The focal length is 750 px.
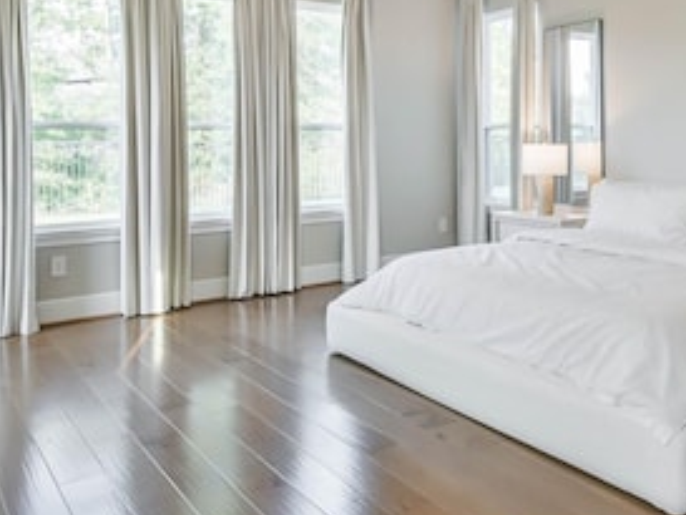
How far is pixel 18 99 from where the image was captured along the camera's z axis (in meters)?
4.84

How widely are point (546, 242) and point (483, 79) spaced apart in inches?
101

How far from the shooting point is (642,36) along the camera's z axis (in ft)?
16.2

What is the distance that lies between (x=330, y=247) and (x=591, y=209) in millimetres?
2377

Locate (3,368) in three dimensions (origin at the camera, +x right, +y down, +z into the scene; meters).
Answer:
(-1.80, 0.56, 4.39)

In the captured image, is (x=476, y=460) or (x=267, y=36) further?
(x=267, y=36)

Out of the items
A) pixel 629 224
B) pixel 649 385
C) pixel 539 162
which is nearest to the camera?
pixel 649 385

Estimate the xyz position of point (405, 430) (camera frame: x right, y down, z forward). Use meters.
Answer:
(0.28, 0.71, 3.23)

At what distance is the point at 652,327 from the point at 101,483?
203 centimetres

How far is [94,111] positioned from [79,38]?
1.66 feet

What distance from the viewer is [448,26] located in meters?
6.63

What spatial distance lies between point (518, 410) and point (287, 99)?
11.7ft

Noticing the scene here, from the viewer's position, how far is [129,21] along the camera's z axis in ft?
16.9

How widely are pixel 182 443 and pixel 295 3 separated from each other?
12.3ft

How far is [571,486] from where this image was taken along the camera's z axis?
2678mm

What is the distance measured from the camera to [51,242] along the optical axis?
526cm

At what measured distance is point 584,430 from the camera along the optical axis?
2689mm

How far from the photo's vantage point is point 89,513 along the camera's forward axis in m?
2.69

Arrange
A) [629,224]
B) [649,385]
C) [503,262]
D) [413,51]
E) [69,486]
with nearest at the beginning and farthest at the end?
[649,385] < [69,486] < [503,262] < [629,224] < [413,51]

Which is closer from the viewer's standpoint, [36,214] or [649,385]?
[649,385]

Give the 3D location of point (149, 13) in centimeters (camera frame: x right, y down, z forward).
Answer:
(-133, -171, 519)

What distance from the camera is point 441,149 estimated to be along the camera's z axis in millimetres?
6800

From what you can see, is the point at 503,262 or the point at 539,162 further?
the point at 539,162
